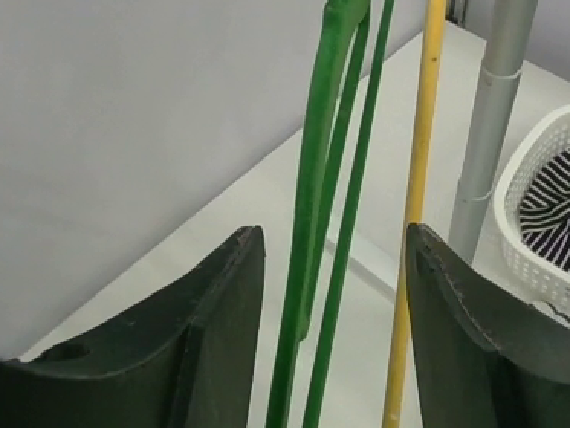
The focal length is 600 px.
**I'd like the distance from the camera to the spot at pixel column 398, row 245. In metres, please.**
approx. 0.672 metres

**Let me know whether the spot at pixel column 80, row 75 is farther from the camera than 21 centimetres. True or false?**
true

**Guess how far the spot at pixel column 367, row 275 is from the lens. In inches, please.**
approx. 25.5 inches

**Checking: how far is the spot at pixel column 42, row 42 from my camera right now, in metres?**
approx. 0.463 metres

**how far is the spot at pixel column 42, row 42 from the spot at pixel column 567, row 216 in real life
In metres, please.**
approx. 0.552 metres

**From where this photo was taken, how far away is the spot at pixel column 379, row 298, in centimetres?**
approx. 63.8 centimetres

